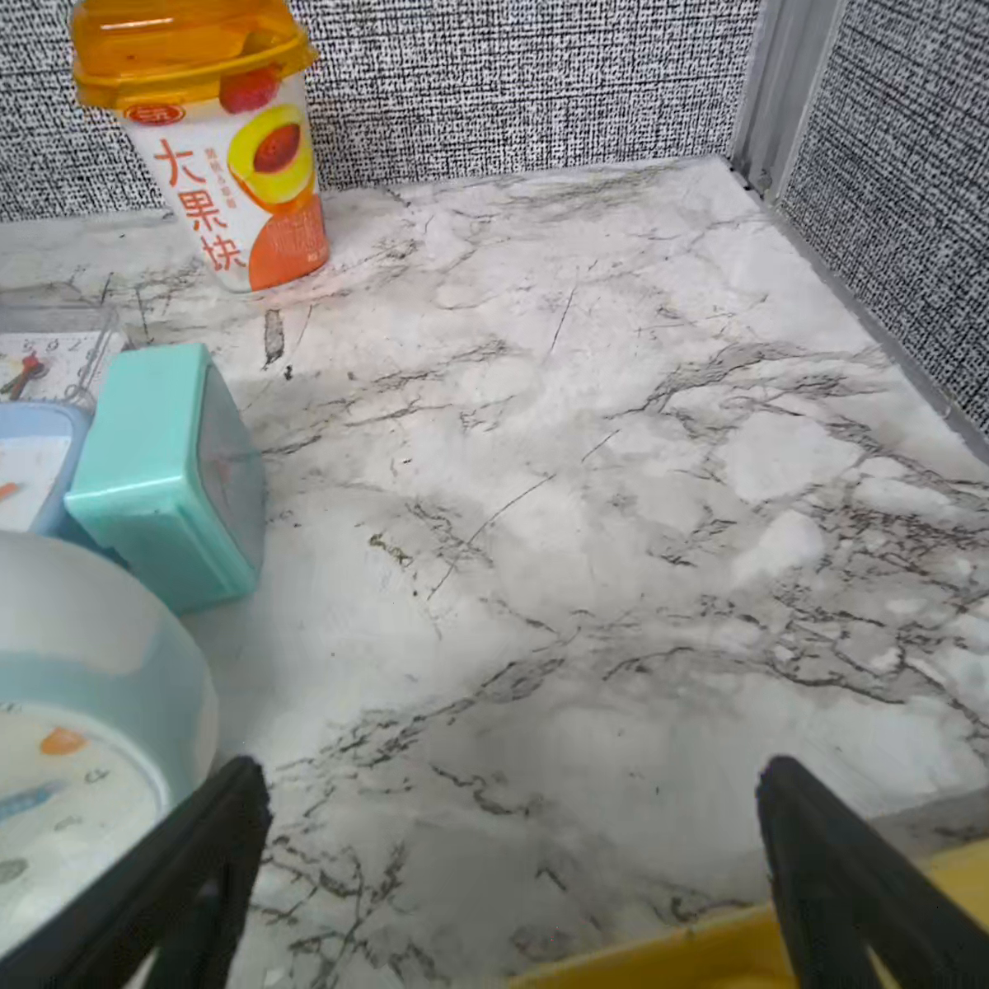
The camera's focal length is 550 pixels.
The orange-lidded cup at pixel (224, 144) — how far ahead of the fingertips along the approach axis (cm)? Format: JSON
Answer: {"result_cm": 22}
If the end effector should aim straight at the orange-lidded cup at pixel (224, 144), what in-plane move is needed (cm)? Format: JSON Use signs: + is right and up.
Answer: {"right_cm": -13, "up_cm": 10}
